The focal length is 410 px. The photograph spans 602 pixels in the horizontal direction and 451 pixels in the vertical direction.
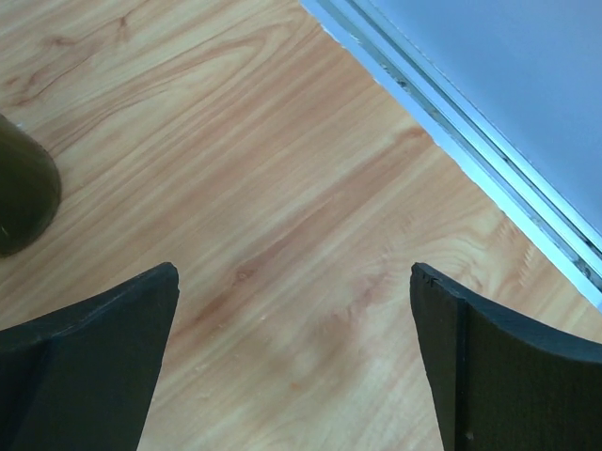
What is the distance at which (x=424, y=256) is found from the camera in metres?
0.24

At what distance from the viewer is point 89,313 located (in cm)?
9.7

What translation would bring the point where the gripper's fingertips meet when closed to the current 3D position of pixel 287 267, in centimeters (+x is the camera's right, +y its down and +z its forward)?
(-0.5, 0.5, 7.9)

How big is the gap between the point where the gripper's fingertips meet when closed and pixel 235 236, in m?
0.09

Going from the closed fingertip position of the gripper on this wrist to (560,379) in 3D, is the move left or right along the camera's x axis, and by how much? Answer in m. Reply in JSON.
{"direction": "right", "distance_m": 0.043}

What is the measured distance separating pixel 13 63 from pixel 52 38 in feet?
0.09

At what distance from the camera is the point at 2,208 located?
7.08 inches

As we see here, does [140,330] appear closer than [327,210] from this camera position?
Yes

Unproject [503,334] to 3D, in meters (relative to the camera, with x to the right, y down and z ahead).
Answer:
(0.042, 0.022, 0.082)

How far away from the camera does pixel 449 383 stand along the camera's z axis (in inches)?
4.31

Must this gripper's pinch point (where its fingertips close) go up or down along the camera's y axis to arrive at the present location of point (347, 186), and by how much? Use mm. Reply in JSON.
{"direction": "up", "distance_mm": 42}

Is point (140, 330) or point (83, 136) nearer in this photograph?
point (140, 330)

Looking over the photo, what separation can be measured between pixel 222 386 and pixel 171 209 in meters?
0.10

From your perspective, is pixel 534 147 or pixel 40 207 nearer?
pixel 40 207

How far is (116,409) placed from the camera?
103 mm

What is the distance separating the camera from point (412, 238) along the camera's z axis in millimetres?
240

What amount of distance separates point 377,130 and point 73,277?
194 millimetres

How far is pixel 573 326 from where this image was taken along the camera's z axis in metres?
0.24

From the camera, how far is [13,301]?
0.21m

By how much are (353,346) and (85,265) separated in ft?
0.50

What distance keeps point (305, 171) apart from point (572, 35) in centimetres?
17.1

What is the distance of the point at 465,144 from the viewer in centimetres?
28.6

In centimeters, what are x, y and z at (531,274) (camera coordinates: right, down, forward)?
(14.1, 3.0, 24.2)

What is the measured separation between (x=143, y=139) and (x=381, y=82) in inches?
6.12

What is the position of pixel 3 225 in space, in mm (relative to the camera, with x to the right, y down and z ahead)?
(-137, 0, 188)

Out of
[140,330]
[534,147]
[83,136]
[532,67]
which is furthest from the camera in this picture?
[534,147]

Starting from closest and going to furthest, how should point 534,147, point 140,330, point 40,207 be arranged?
1. point 140,330
2. point 40,207
3. point 534,147
